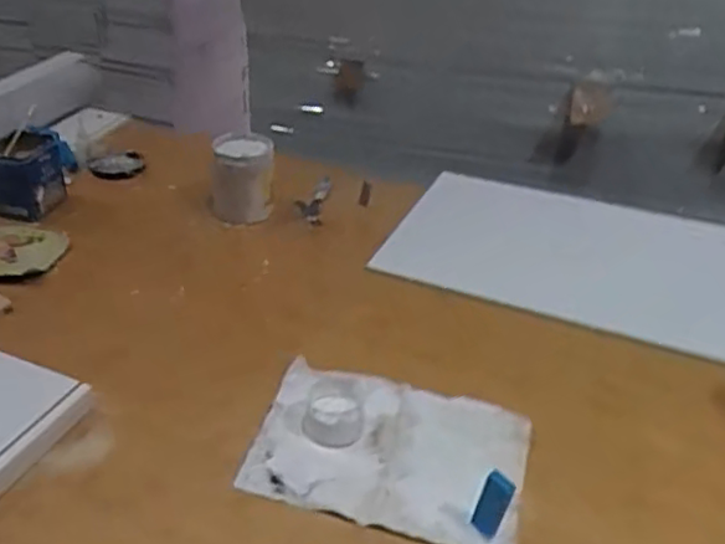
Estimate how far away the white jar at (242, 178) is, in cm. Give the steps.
Endpoints: (240, 132), (240, 224)
Physical span ≈ 14.9 cm
Span in pixels = 224 − 132 = 92 px
Focal length ≈ 750 px
Depth = focal length × physical span / span in pixels = 750 × 14.9 / 92 = 121.5 cm
